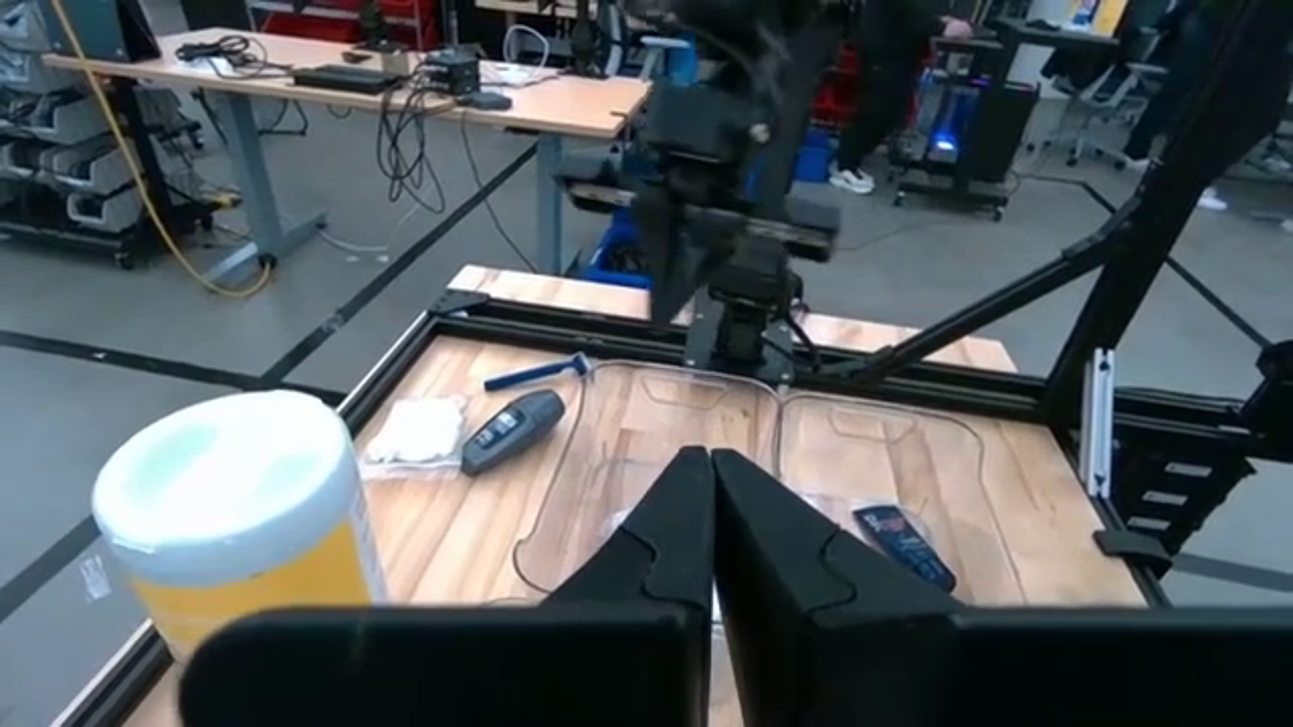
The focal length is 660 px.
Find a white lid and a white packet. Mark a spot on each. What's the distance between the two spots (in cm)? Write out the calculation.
White lid: pixel (227, 485), depth ≈ 29.4 cm
White packet: pixel (415, 445), depth ≈ 61.9 cm
Difference in the image plane ≈ 3.7 cm
Depth difference = 61.9 - 29.4 = 32.5 cm
Straight-line distance = sqrt(difference in the image plane^2 + depth difference^2) = sqrt(3.7^2 + 32.5^2) = 32.7 cm
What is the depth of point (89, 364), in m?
2.035
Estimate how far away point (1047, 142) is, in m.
4.629
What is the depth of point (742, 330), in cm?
74.8
